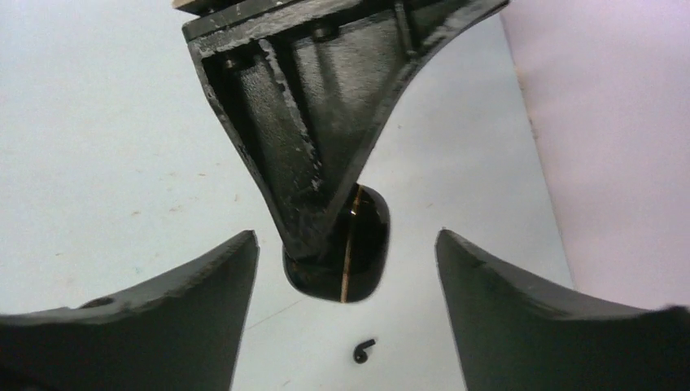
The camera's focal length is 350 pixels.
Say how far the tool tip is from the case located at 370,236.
16mm
